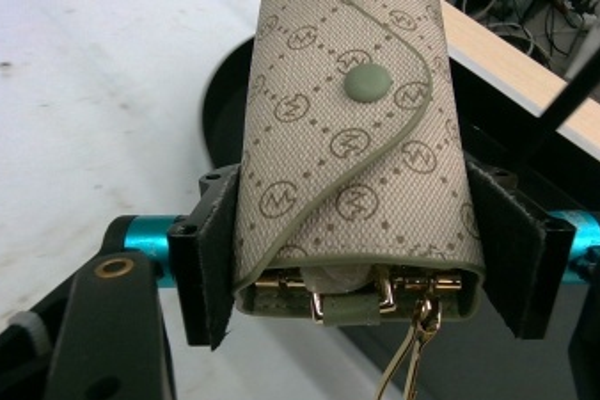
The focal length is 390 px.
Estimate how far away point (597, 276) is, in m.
0.070
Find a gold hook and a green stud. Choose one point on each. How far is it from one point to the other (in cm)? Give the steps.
Gold hook: at (426, 317), depth ≈ 9.0 cm
Green stud: at (368, 80), depth ≈ 9.4 cm
Gap in the image plane ≈ 5.8 cm
Depth gap = 9.4 - 9.0 = 0.4 cm
Total distance = √(gap in the image plane² + depth gap²) = √(5.8² + 0.4²) = 5.8 cm
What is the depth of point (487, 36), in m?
0.325
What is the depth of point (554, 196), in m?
0.221
